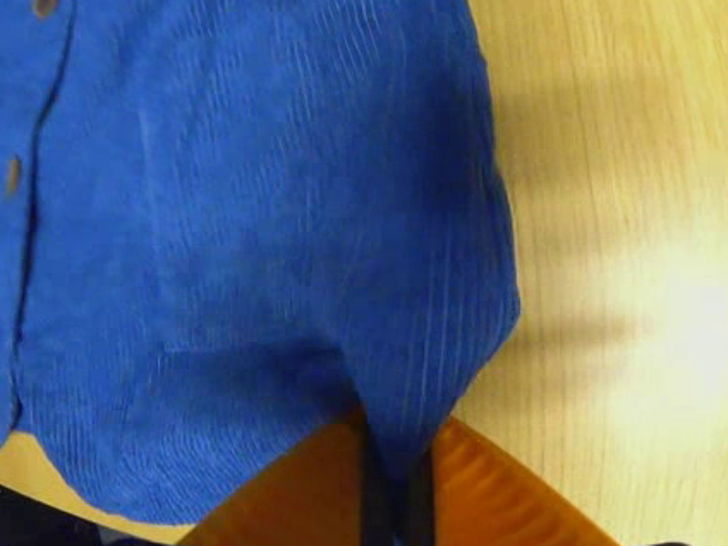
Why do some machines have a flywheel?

A flywheel stores spinning energy and helps keep the machine's speed steady.

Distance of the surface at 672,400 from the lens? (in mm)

About 164 millimetres

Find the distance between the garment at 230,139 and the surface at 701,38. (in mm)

About 181 millimetres

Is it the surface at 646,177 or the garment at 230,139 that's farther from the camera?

The garment at 230,139

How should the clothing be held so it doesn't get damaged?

Gently, without pulling on the buttons.

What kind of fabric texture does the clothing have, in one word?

Ribbed

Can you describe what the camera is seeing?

A blue piece of clothing with buttons is bunched up at the tip of an orange gripper. Behind it is a pale, wood-grained surface with a bright patch of glare on the right.

